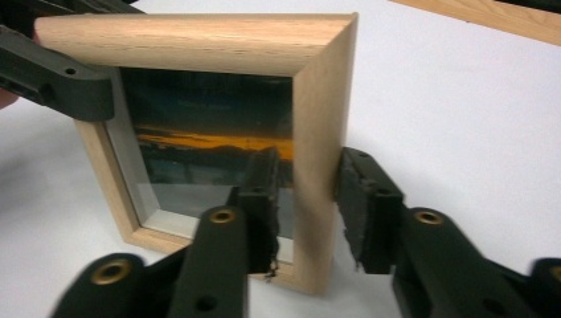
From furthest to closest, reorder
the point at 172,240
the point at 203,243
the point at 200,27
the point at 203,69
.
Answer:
the point at 172,240, the point at 203,69, the point at 200,27, the point at 203,243

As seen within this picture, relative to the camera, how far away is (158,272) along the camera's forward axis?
64 millimetres

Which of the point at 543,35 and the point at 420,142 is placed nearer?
the point at 420,142

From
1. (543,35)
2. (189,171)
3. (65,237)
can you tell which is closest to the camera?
(189,171)

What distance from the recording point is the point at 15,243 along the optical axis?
19.0 cm

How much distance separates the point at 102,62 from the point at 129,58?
0.011 meters

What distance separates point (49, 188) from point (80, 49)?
0.176 metres

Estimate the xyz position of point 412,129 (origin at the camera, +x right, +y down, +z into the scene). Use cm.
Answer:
(9.4, -2.1, 20.4)

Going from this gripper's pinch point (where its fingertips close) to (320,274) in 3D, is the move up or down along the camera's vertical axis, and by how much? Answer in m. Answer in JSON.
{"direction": "down", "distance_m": 0.042}

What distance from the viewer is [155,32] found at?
0.294 ft

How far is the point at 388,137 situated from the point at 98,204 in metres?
0.209

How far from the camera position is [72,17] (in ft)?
0.320

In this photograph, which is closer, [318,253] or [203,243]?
[203,243]

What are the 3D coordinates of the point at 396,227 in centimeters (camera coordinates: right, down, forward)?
(3.0, 1.8, 7.4)

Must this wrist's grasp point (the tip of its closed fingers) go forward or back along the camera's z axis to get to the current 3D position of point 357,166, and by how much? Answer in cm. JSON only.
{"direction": "back", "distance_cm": 2.6}

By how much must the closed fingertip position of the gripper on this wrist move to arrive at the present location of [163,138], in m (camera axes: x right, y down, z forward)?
(-0.058, -0.015, 0.010)

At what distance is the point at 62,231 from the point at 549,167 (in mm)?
311

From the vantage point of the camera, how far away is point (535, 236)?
0.488ft

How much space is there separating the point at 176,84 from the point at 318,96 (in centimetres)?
5.8

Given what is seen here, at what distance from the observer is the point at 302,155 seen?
9.1cm

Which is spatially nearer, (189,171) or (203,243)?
(203,243)

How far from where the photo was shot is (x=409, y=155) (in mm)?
190

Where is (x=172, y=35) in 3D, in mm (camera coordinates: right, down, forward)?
(-35, -41, 94)

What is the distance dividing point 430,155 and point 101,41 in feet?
0.614

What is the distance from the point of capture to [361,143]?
0.202 metres

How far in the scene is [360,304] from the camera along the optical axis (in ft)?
0.461

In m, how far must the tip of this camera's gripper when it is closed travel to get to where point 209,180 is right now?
0.045
